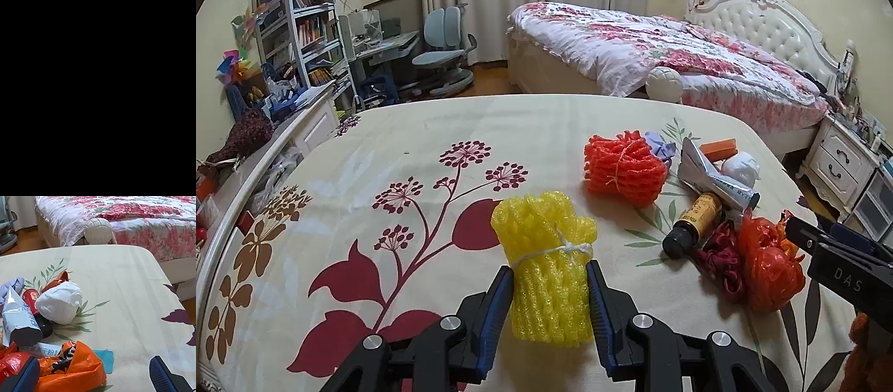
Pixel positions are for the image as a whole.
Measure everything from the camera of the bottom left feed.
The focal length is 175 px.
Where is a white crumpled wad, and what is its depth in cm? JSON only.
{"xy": [60, 302], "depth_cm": 17.2}
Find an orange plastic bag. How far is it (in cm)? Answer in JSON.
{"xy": [72, 381], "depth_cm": 11.9}
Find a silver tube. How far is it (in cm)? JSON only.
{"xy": [18, 315], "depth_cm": 15.8}
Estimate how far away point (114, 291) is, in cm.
24.5
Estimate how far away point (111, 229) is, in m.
0.517
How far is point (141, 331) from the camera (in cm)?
19.3
